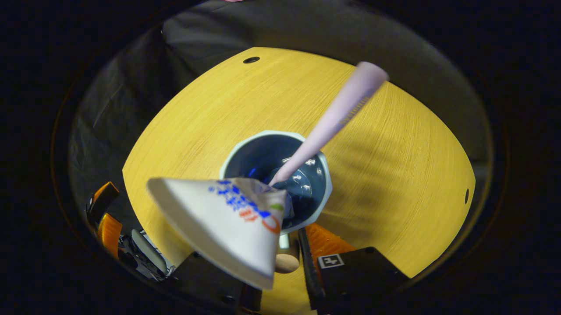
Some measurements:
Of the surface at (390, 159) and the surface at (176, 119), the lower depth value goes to the surface at (390, 159).
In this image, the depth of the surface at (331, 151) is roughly 19 cm.
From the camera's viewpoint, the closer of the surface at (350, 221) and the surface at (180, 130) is the surface at (350, 221).
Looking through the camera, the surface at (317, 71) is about 25 cm away.
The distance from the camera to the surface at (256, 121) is 22 cm.
